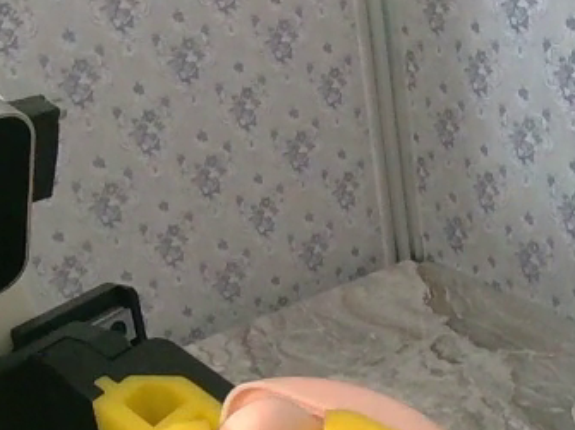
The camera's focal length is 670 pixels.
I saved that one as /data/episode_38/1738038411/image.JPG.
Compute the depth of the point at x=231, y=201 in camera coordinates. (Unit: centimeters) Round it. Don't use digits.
Seventy-seven centimetres
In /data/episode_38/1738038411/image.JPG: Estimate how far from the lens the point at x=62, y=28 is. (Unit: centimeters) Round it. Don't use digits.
Sixty-four centimetres
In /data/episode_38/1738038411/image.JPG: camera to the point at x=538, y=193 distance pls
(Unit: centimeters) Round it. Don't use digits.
Sixty-eight centimetres
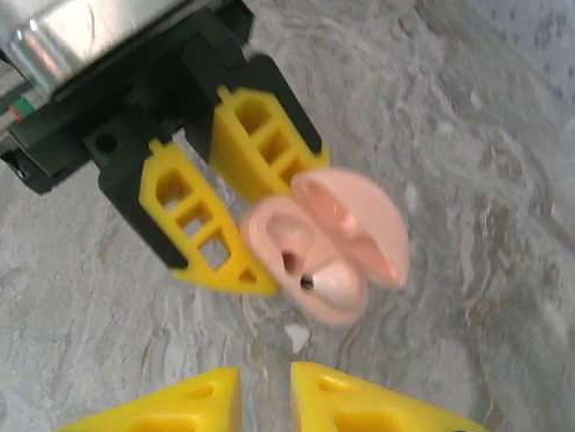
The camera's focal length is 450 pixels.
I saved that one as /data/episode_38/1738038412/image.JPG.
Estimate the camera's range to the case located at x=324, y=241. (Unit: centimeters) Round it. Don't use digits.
Fourteen centimetres
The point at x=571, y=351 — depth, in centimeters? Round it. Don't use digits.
Thirty-seven centimetres
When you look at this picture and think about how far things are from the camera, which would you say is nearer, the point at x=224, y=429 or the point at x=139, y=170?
The point at x=224, y=429
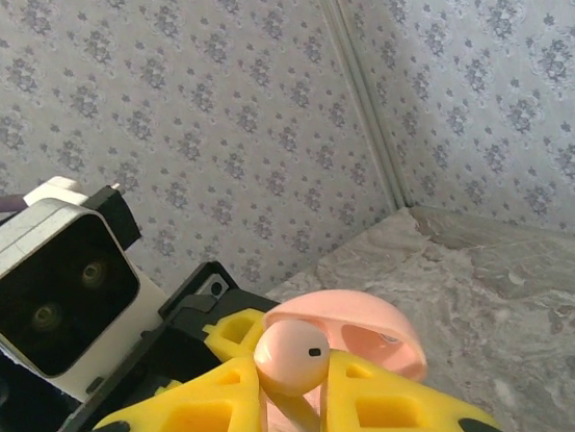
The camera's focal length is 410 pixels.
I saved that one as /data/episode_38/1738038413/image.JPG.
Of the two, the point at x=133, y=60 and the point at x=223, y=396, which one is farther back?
The point at x=133, y=60
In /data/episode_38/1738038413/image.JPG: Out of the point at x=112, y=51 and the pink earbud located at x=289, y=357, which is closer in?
The pink earbud located at x=289, y=357
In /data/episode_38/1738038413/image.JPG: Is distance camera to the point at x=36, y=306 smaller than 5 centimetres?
No
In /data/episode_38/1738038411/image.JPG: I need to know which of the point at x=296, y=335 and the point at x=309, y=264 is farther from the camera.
The point at x=309, y=264
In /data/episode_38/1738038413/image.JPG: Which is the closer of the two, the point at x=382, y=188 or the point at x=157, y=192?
The point at x=157, y=192
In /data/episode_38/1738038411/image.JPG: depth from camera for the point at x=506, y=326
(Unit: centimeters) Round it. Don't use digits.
Sixty-six centimetres
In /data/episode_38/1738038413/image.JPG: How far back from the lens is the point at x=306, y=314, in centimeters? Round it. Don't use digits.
Eleven centimetres
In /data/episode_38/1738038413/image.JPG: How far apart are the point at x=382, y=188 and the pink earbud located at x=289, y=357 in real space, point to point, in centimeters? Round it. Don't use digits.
Eighty-three centimetres
